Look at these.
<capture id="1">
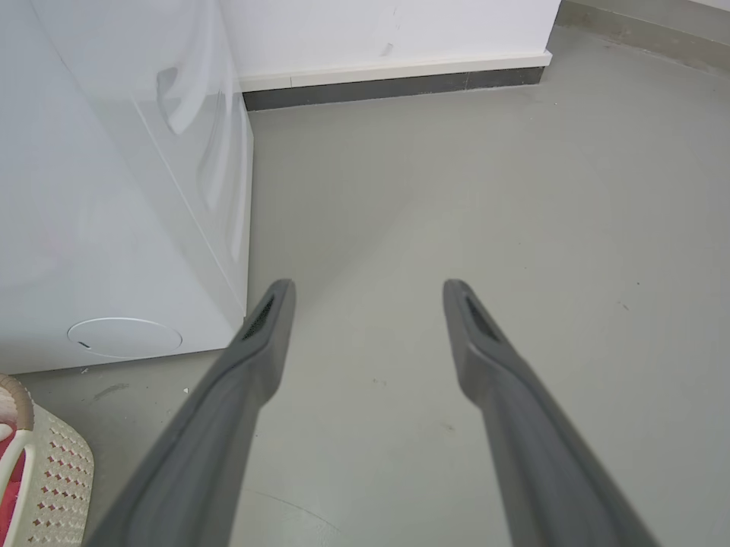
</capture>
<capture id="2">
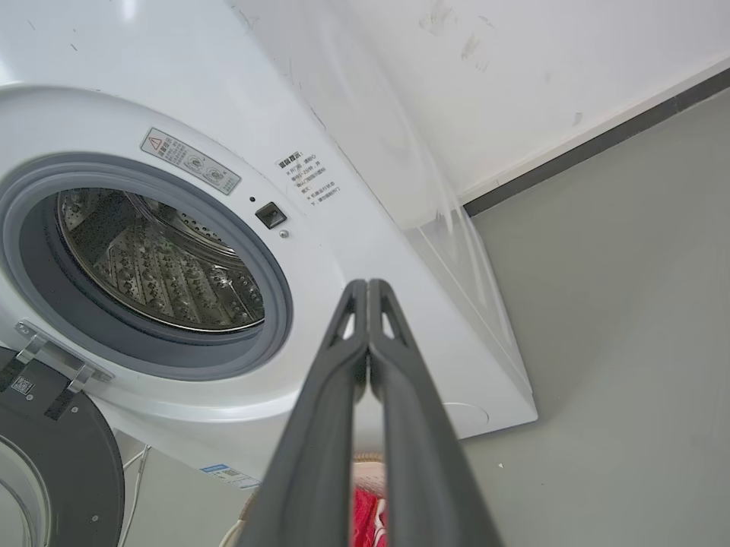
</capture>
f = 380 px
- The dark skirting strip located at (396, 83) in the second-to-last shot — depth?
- Approximately 82.5 cm.
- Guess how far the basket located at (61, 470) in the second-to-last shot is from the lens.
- The basket located at (61, 470) in the second-to-last shot sits about 34.7 cm away.
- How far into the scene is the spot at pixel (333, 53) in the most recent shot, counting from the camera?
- Estimated at 41.4 cm.
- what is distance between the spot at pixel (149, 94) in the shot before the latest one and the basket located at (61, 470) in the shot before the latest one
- ~35.7 cm
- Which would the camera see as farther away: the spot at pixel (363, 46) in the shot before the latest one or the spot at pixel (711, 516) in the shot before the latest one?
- That's the spot at pixel (363, 46) in the shot before the latest one.
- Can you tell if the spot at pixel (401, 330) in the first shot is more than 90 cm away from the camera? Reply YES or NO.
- NO
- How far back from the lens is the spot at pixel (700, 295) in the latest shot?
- It's roughly 53.7 cm from the lens.
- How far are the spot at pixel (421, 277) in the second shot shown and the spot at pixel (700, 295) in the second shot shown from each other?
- It comes to 46.8 cm.
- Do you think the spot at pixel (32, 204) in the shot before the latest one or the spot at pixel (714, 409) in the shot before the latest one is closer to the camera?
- I'd say the spot at pixel (32, 204) in the shot before the latest one.
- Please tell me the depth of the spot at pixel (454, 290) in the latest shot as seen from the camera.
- Its depth is about 42.0 cm.
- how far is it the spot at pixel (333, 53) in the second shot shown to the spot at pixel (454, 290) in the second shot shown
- Looks like 29.8 cm.
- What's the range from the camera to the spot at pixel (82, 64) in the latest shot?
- Looks like 26.0 cm.
